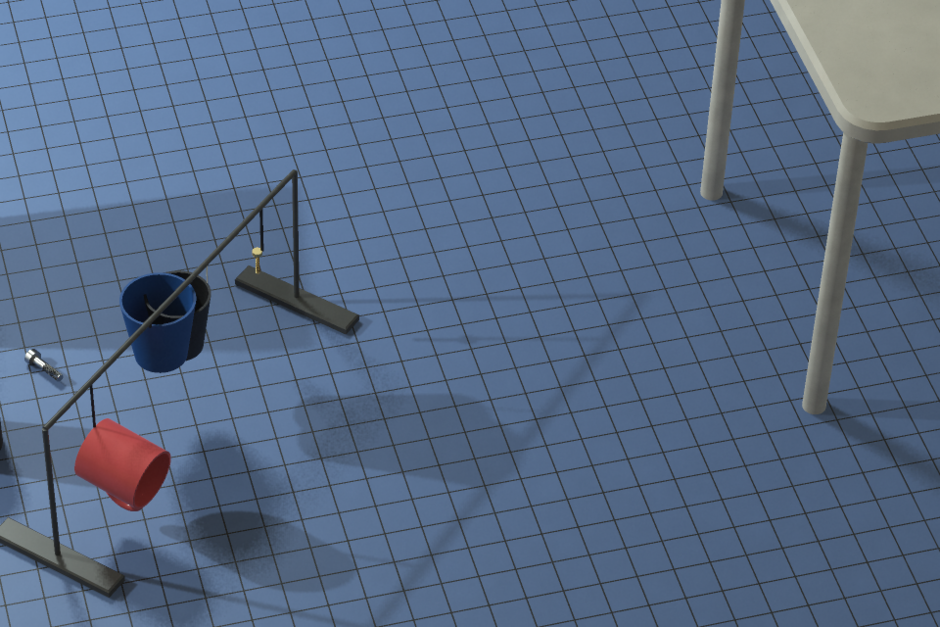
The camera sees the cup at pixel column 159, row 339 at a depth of 3.41m.
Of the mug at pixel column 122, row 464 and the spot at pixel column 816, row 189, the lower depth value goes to the mug at pixel column 122, row 464.
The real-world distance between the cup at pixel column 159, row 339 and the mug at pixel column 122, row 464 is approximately 0.15m.
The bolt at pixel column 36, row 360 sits 3.62m from the camera.
